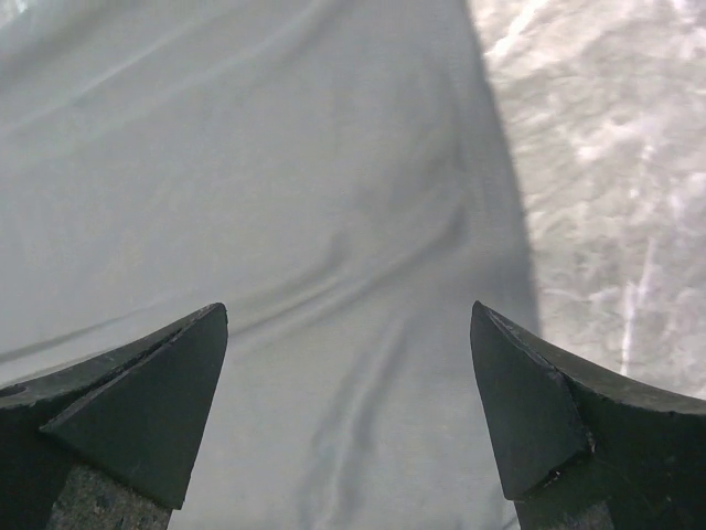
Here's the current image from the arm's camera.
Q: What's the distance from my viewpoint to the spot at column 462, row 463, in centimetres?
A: 23.8
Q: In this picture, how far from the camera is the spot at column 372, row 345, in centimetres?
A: 24.7
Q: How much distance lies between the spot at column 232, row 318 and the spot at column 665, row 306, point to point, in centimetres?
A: 23.6
